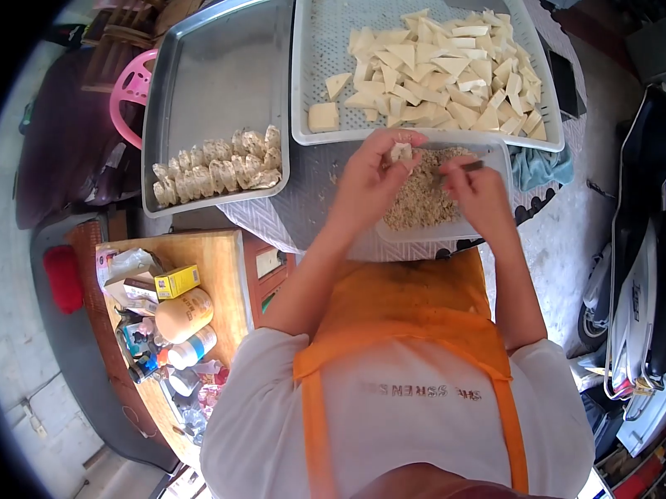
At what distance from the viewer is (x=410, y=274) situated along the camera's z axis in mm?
410

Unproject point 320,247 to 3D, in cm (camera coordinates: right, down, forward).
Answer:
(-1.4, -0.3, 29.2)

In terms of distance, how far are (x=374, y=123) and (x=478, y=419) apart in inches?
16.25

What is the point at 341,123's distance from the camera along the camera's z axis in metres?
0.377

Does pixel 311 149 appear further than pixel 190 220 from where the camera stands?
No

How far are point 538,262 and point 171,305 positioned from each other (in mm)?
1476

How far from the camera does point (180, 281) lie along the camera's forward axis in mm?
542

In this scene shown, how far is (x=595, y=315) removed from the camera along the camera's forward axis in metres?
0.665

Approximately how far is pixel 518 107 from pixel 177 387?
42.50 inches

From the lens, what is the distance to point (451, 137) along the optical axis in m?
0.320

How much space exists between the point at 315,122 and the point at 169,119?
343 mm

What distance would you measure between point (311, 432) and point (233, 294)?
20.80 inches

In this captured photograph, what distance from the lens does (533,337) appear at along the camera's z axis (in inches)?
10.43

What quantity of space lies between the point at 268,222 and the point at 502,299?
1.263ft

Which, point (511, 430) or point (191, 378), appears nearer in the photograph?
point (511, 430)

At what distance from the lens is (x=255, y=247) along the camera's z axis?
738mm

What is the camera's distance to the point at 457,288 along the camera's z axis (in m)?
0.410

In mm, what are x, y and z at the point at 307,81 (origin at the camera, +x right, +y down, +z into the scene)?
(-53, -291, 372)

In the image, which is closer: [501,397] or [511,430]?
[511,430]

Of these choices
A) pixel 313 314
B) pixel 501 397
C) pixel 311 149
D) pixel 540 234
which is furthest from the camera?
pixel 540 234

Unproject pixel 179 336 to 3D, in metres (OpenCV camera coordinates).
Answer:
(-0.386, 0.207, 0.524)

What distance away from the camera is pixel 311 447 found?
0.146 meters

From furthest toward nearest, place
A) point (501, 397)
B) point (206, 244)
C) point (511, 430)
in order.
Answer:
point (206, 244) > point (501, 397) > point (511, 430)
